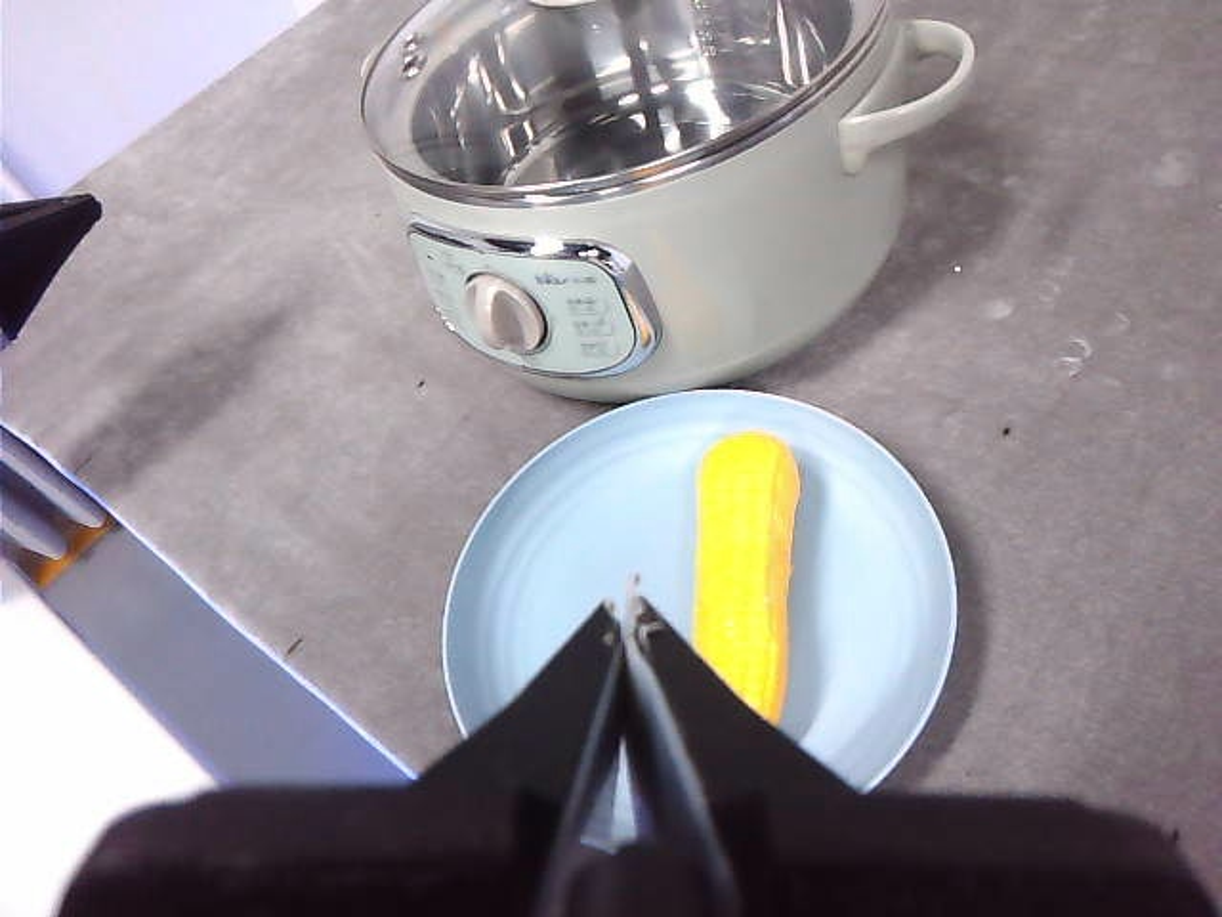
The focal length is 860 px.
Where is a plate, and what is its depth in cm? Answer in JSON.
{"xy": [554, 575], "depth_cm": 37.4}
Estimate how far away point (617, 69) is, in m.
0.471
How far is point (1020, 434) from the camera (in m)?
0.364
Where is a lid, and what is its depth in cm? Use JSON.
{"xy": [611, 88], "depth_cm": 47.6}
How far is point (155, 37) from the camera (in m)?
1.290
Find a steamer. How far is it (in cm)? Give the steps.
Pixel: (766, 268)
Edge pixels: (400, 201), (904, 201)
Span in pixels = 904 − 400 = 504 px
Real span ≈ 22.1 cm
Distance = focal length × real span ÷ span in pixels = 860 × 22.1 ÷ 504 = 37.7 cm
